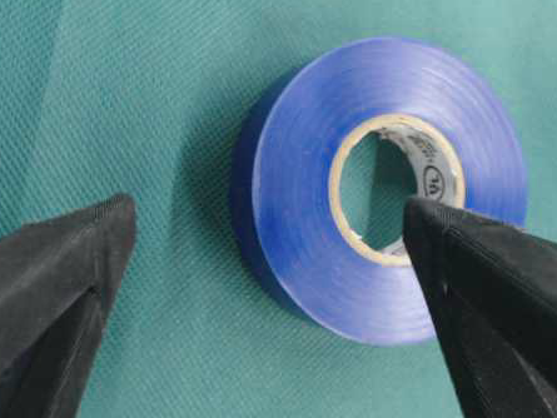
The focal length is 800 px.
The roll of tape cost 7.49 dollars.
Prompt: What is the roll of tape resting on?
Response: It is resting on a green fabric surface.

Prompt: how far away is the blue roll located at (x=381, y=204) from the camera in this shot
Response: 21.0 centimeters.

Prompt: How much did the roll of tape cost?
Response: 7.49 dollars

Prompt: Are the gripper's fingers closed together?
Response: No, they are apart.

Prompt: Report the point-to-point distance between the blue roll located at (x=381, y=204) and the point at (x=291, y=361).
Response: 4.7 centimeters.

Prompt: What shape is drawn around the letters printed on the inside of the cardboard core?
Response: Oval

